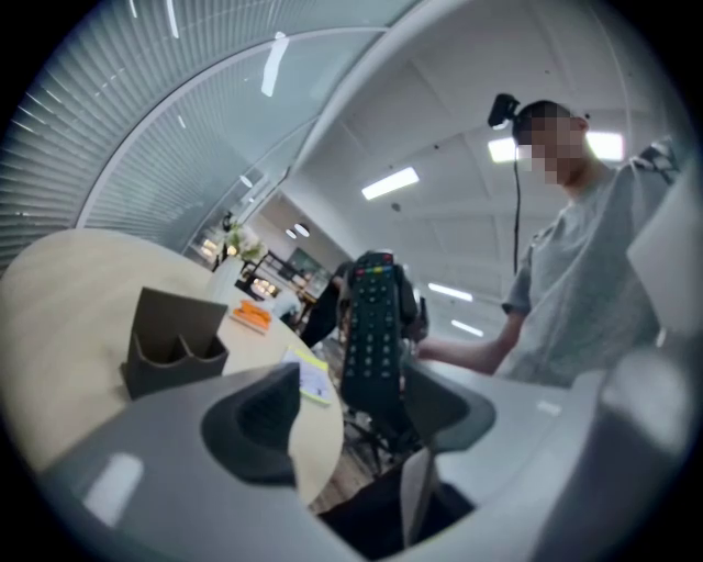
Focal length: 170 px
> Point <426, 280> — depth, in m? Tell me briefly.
About 5.28 meters.
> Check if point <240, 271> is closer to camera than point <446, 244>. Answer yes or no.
yes
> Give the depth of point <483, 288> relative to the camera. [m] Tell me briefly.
3.75 meters from the camera.
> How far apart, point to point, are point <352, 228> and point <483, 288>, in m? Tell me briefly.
Straight line: 3.84 meters.
